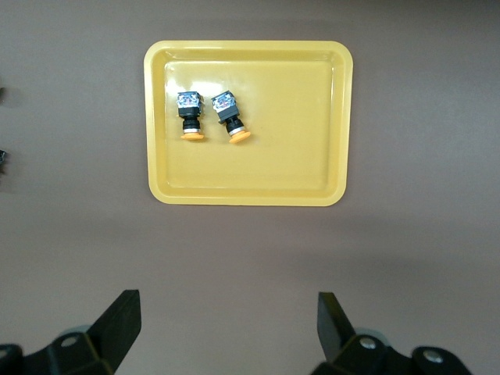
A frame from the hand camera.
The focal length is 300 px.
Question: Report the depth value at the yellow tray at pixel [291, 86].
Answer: about 51.1 cm

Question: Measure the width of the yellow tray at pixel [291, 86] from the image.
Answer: about 33.4 cm

